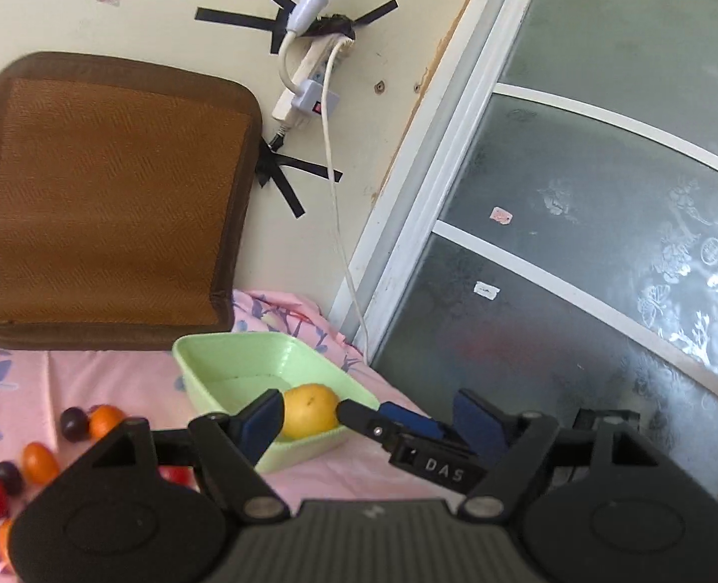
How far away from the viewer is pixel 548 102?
1.631 feet

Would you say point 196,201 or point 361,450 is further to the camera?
point 196,201

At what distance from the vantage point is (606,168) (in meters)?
0.438

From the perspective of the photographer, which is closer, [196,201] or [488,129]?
[196,201]

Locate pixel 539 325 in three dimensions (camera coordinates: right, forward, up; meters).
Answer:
(0.261, 0.495, -0.047)

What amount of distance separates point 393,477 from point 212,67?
0.527m

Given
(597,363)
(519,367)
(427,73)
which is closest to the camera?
(597,363)

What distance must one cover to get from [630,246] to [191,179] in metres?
0.589

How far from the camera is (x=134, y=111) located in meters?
0.338

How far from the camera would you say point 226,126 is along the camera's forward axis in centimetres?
42.6

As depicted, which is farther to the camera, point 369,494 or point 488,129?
point 488,129

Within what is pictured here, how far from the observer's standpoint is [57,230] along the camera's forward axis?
1.080 ft

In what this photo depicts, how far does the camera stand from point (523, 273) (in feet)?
1.698

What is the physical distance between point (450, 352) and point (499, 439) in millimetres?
505

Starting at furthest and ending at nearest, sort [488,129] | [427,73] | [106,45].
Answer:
[427,73], [488,129], [106,45]

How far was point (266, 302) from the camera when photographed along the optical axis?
59.5 cm

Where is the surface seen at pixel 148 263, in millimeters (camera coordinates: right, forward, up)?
(-273, 430, 39)

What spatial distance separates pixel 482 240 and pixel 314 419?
0.396 meters

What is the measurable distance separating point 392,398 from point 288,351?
0.537 ft

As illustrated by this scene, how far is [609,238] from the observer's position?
1.421 ft

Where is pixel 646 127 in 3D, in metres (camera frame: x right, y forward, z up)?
(0.419, 0.391, 0.251)

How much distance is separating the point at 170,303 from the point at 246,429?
42.4cm

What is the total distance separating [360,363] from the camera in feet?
1.890
